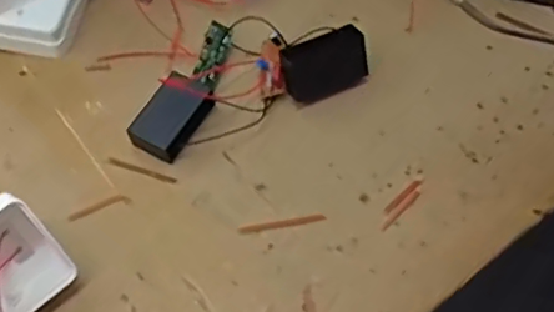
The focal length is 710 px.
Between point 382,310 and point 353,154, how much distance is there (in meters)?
0.095

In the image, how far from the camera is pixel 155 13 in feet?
1.514

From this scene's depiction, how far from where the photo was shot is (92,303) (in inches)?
14.76

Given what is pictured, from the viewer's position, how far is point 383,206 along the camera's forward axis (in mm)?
396

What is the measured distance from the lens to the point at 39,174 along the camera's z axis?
0.417m

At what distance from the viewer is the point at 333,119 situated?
1.396 feet

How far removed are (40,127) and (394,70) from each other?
0.222m

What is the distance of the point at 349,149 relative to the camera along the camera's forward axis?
0.417 m

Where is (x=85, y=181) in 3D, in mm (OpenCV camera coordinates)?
(-112, 15, 412)

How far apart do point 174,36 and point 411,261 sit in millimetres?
204

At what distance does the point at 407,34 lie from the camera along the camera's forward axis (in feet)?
1.464

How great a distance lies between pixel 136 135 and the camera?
408mm

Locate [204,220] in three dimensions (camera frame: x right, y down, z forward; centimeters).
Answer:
(-4.1, 3.6, 39.5)

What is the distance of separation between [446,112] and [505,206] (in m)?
0.067

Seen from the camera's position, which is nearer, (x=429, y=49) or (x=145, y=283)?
(x=145, y=283)

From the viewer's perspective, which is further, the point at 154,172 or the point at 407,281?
the point at 154,172

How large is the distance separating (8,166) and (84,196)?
5.5 centimetres

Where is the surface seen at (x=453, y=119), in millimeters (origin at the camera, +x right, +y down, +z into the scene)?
(105, -22, 421)

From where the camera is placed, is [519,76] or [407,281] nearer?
[407,281]

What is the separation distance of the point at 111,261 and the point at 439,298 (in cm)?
17.6

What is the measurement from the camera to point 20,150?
42.6cm
